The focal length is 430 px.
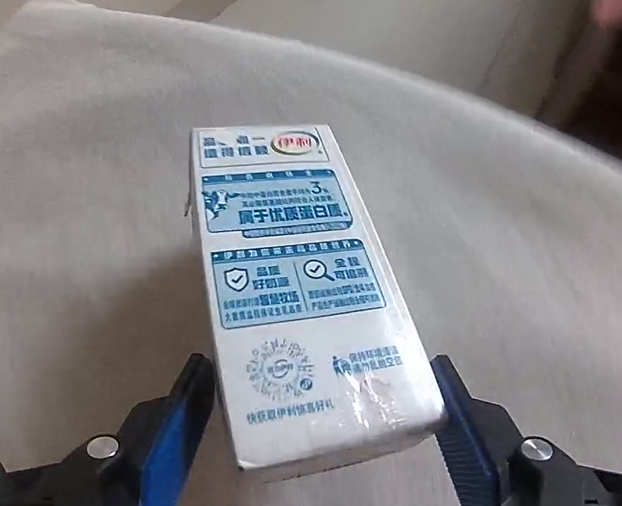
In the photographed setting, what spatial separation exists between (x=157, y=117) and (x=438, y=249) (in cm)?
14.2

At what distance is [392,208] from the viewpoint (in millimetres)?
171

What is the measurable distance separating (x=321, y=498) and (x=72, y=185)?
17.4 centimetres

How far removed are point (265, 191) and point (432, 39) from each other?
2.787 ft

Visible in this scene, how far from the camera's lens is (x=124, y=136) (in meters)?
0.19

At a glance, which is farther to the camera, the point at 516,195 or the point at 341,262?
the point at 516,195

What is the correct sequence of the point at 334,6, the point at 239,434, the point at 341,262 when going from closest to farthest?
the point at 239,434 → the point at 341,262 → the point at 334,6

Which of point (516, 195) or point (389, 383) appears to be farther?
point (516, 195)

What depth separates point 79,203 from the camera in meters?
0.18

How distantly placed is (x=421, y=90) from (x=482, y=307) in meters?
0.10

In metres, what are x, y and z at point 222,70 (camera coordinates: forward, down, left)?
(0.199, -0.091, 0.044)

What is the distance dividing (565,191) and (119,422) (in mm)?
212

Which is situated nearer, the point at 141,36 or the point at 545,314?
the point at 545,314

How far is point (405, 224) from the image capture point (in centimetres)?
16.8

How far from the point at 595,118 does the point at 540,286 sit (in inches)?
13.22

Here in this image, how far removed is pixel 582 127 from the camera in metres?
0.39

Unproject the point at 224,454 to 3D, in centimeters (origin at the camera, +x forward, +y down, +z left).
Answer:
(14.2, 7.2, 3.1)

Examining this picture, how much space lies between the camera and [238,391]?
88mm

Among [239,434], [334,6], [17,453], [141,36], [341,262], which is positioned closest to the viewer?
[239,434]

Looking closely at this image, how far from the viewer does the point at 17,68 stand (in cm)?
21.7

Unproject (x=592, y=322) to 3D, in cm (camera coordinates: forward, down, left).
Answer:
(15.0, 2.8, -11.6)

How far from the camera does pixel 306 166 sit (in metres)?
0.12

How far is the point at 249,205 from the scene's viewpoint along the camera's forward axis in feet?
0.38
